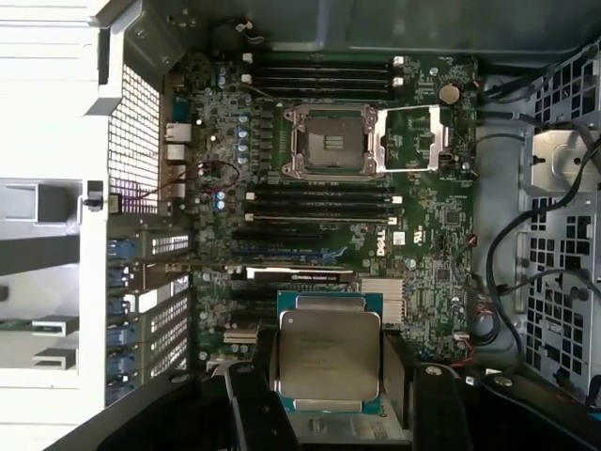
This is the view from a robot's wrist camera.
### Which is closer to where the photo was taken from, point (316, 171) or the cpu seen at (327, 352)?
The cpu seen at (327, 352) is closer to the camera.

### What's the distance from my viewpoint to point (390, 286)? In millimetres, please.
I'd say 373 millimetres.

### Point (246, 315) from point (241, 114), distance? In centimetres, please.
The distance is about 20.4 centimetres.

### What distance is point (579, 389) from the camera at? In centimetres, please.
Around 30.8 centimetres.

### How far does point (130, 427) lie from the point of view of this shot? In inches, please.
Its depth is about 3.2 inches.

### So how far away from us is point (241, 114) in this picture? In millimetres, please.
Its depth is about 375 millimetres.

